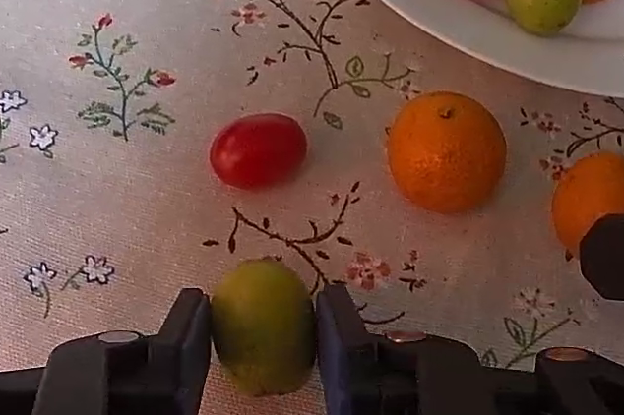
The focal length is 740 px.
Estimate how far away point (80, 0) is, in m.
0.249
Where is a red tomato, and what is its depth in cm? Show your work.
Pixel: (255, 152)
Edge pixels: (209, 161), (306, 140)
Apparent size = √((306 − 209)² + (161 − 140)²) = 99 px
Real size ≈ 2.7 cm
Distance = focal length × real size / apparent size = 740 × 2.7 / 99 = 20.2 cm
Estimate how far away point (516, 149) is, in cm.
21.5
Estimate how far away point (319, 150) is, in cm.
21.3
